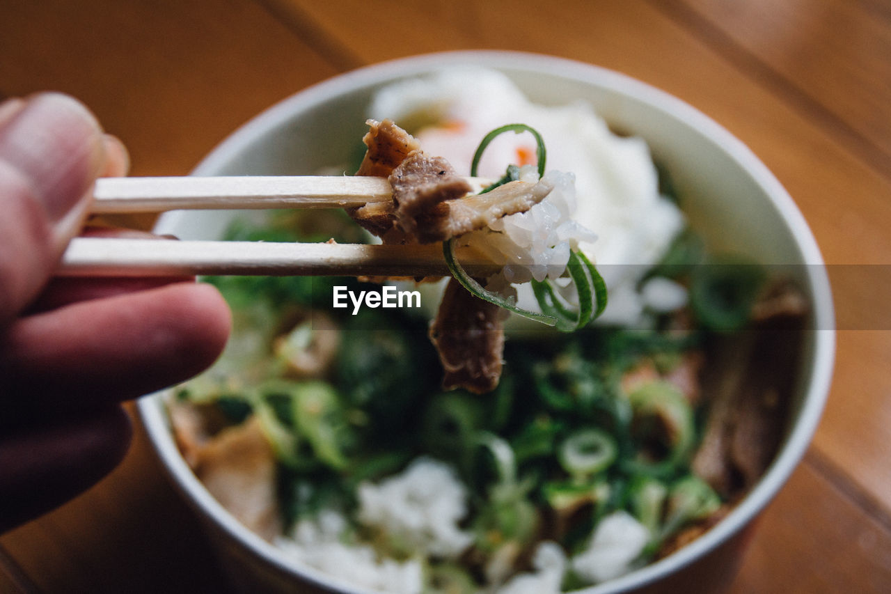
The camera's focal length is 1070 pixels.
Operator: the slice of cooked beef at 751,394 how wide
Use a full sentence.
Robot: Edge to edge, the slice of cooked beef at 751,394 spans 2.1 cm.
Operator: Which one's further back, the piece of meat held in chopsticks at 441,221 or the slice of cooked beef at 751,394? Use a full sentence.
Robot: Between the slice of cooked beef at 751,394 and the piece of meat held in chopsticks at 441,221, the one that lies farther from the camera is the slice of cooked beef.
